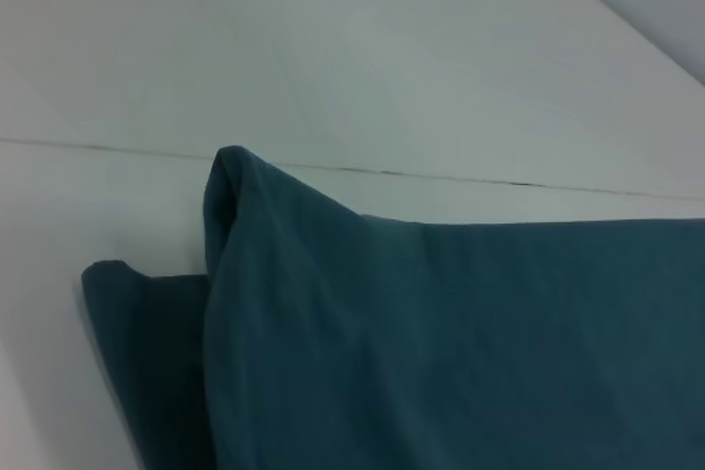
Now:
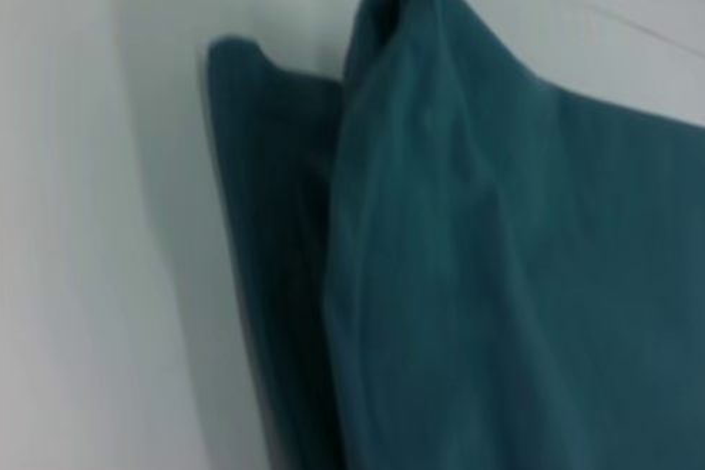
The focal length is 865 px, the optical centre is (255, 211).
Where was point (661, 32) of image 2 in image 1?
[541, 180]
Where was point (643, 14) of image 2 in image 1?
[519, 169]
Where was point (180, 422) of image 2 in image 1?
out of view
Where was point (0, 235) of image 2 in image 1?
out of view
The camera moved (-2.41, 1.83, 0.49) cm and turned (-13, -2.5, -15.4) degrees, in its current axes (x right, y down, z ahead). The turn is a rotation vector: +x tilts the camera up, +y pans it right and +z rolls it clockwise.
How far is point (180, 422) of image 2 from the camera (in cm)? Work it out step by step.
Match in image 1: out of view, so can't triangulate
Estimated depth ≈ 22.4 cm
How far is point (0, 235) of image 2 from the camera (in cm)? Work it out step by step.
Match in image 1: out of view, so can't triangulate
Estimated depth ≈ 22.2 cm
